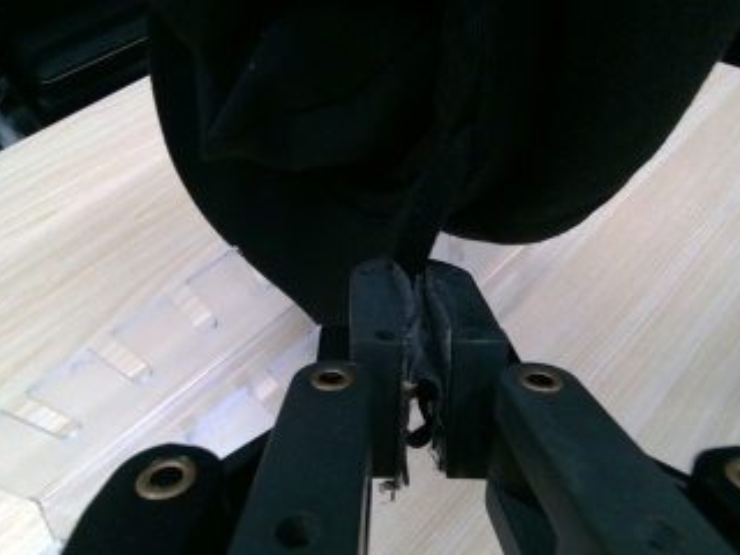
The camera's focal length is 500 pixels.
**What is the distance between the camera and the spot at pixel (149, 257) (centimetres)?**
34.5 centimeters

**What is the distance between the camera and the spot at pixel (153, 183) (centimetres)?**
39.4 centimeters

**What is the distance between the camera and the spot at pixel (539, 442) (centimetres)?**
6.2 centimeters

